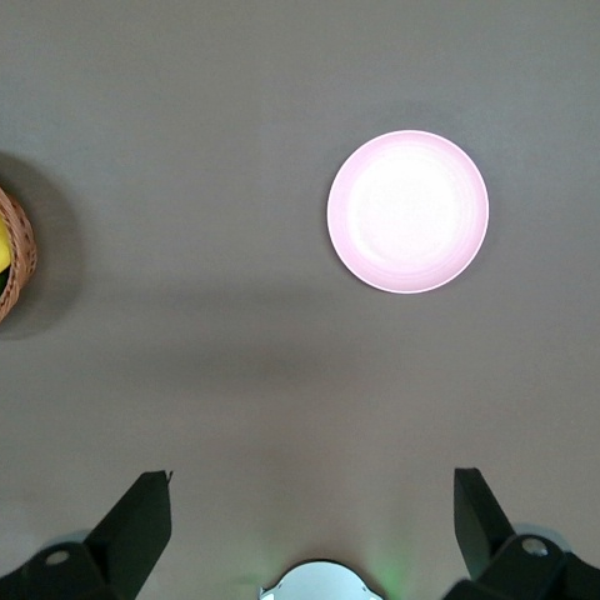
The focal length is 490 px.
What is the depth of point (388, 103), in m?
0.590
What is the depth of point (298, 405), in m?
0.667
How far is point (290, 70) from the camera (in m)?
0.586
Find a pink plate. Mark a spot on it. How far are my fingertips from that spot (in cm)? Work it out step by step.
Where the fingertips would meet: at (312, 478), depth ~ 16.4 cm
Pink plate: at (406, 210), depth ~ 60.4 cm
Forward = object depth - fingertip depth = 60.4 - 16.4 = 44.0 cm
Right of the fingertips ~ 8.9 cm
Down from the fingertips ~ -17.4 cm
Total distance = sqrt(forward**2 + right**2 + down**2) = sqrt(44.0**2 + 8.9**2 + (-17.4)**2) = 48.1 cm
